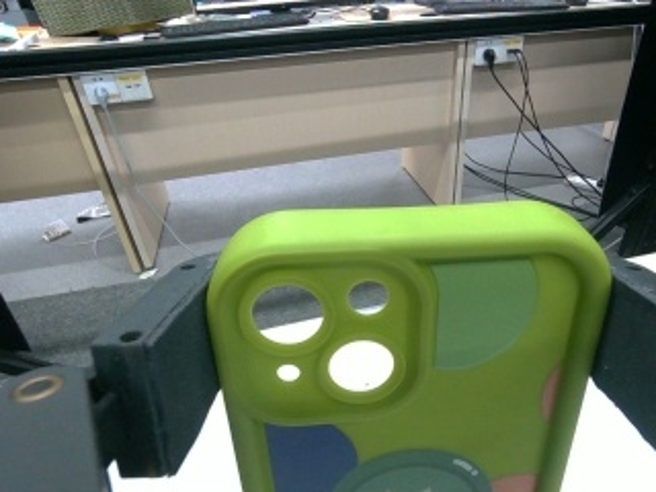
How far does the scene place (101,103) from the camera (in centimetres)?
136.5

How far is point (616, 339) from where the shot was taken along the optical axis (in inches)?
3.03

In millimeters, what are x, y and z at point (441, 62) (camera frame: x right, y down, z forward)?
(387, -623, 1477)

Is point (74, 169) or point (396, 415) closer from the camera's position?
point (396, 415)

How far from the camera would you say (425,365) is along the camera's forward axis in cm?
8.0

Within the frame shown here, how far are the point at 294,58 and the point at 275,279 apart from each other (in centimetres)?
147.8

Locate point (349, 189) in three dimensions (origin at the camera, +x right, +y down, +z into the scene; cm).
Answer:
(10.9, -27.4, 216.5)

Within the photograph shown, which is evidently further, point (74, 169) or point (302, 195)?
point (302, 195)

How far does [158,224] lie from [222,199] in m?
0.368

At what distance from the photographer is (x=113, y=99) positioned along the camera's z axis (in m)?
1.366

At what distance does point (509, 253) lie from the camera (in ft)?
0.240

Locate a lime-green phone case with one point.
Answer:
[415,359]

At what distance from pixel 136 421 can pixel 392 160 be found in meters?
2.399

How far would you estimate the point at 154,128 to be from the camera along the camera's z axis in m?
1.460

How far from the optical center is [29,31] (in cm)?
155.2

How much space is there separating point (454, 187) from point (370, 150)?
1.245 ft

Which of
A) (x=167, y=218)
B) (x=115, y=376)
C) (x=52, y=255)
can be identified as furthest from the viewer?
(x=167, y=218)

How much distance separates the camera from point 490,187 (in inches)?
77.01
